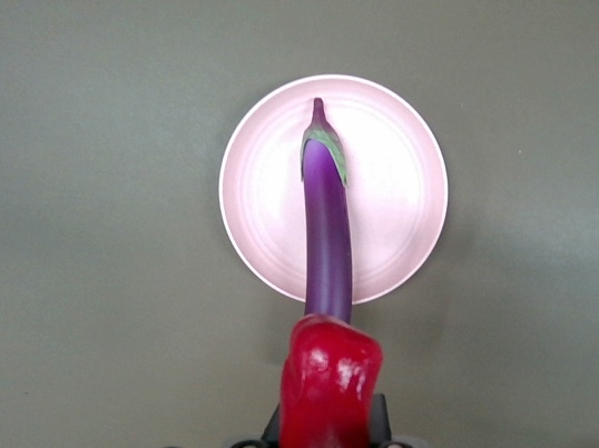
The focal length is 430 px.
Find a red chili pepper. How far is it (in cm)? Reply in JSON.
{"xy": [332, 364], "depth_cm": 11.2}
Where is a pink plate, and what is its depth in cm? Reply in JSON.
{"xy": [396, 191], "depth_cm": 39.6}
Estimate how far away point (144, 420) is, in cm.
42.7
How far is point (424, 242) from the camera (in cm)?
39.2
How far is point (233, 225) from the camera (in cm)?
37.8
